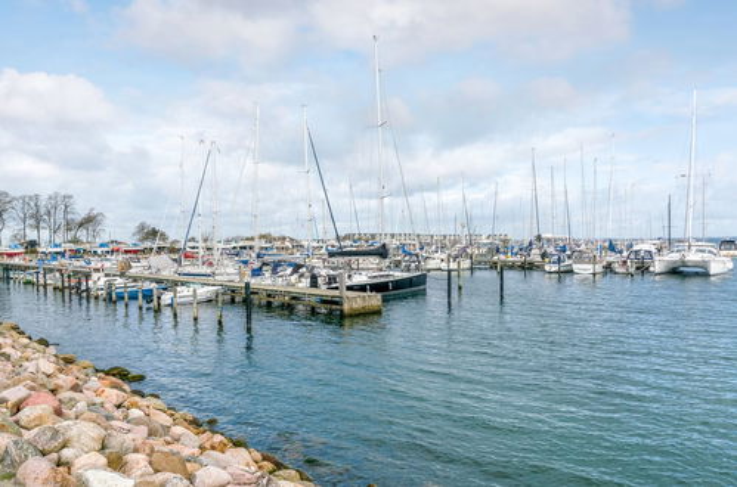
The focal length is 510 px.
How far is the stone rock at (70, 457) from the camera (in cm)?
756.4
